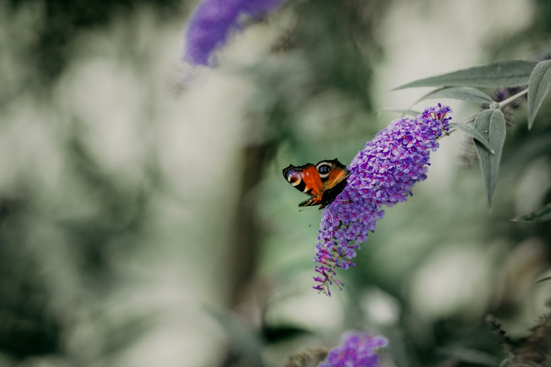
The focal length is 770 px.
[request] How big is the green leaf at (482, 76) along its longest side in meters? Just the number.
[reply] 0.100
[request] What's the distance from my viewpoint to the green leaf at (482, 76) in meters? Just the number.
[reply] 0.547
